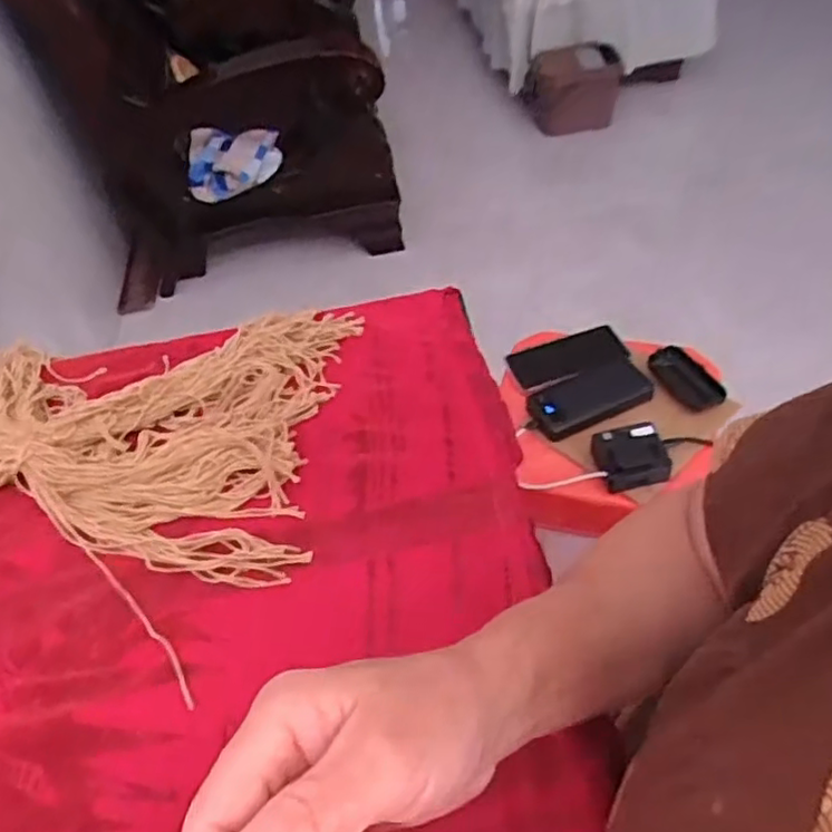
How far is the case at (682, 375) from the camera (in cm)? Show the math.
Edge pixels: (656, 349), (716, 406)
Real size across the line of sight ~ 10.9 cm
Size in pixels = sqrt((716 - 656)**2 + (406 - 349)**2) = 83 px
Focal length ~ 710 px
Distance from the camera = focal length * real size / size in pixels = 710 * 10.9 / 83 = 93.2 cm
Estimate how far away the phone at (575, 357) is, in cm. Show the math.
Edge pixels: (512, 374), (620, 339)
Real size across the line of sight ~ 15.9 cm
Size in pixels = sqrt((620 - 512)**2 + (374 - 339)**2) = 114 px
Distance from the camera = focal length * real size / size in pixels = 710 * 15.9 / 114 = 99.0 cm
